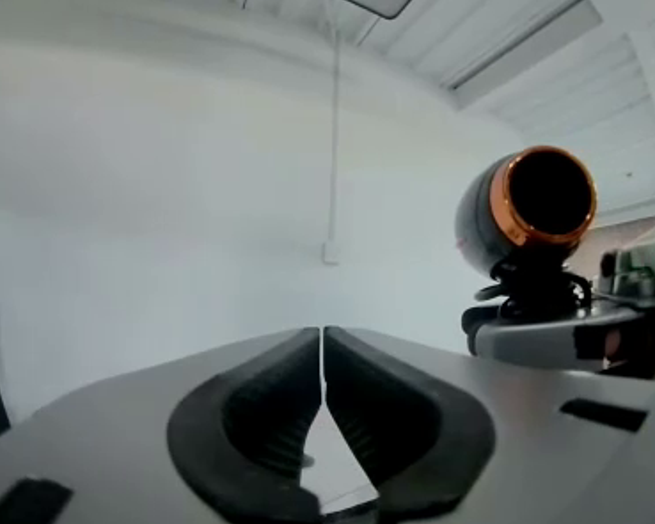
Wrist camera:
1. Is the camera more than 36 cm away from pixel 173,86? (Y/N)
Y
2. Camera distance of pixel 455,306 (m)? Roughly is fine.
approx. 1.30 m
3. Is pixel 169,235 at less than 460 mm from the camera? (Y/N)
N
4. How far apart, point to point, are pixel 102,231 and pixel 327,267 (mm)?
approx. 791 mm
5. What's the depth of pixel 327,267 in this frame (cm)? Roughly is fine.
approx. 103 cm
